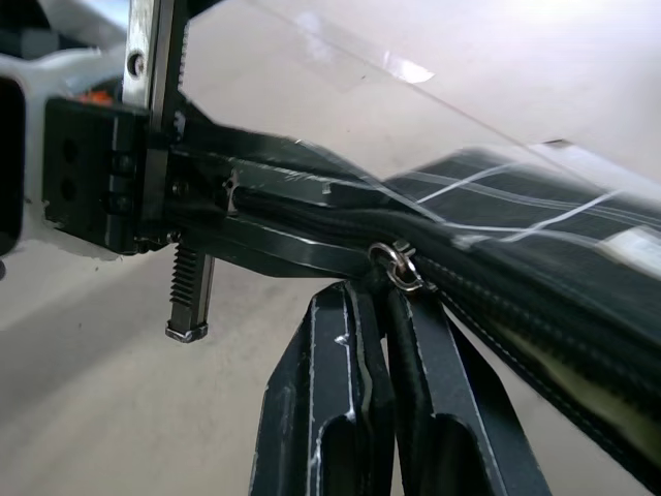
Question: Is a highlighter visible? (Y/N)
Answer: N

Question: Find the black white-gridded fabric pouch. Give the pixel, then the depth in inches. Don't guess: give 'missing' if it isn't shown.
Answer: (536, 258), 3 inches

